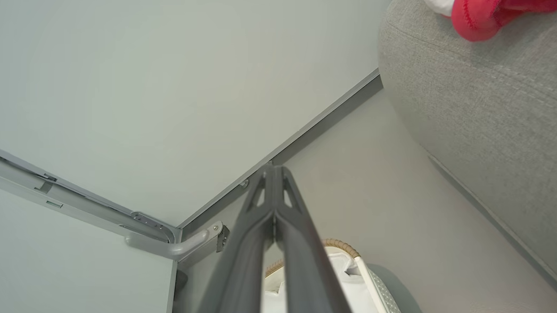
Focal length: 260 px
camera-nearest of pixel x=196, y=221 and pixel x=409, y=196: pixel x=409, y=196
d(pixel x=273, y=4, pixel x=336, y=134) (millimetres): 386
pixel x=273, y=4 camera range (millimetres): 545
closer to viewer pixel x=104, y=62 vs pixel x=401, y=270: pixel x=401, y=270
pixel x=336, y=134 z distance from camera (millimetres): 768
